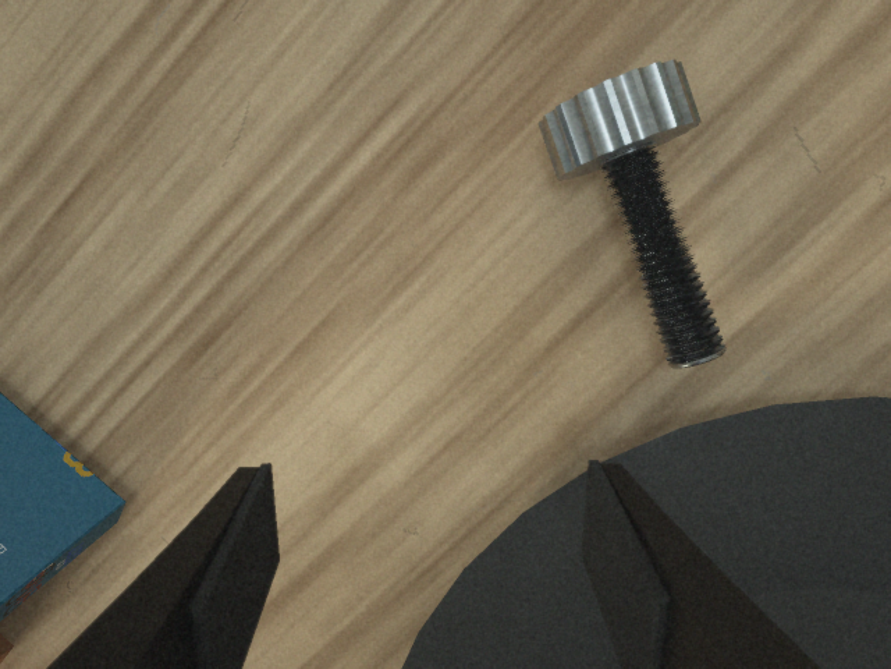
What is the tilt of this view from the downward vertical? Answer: 10°
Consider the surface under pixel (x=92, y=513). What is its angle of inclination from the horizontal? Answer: 61°
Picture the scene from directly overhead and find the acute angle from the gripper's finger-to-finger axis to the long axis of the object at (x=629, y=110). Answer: 70°
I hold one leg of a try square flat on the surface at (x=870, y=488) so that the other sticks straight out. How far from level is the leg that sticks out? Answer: 78°
